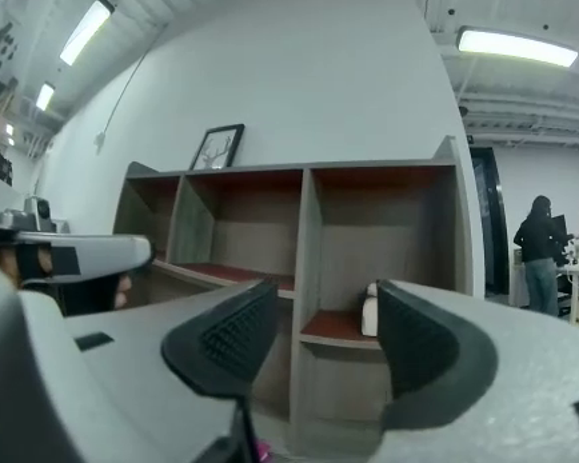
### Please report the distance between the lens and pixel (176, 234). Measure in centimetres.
45.0 cm

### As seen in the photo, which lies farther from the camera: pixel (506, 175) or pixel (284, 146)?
pixel (506, 175)

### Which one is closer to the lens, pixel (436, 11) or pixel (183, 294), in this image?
pixel (183, 294)

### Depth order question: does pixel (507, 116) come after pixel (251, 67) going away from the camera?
yes

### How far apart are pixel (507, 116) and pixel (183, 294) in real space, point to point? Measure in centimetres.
390.5 cm

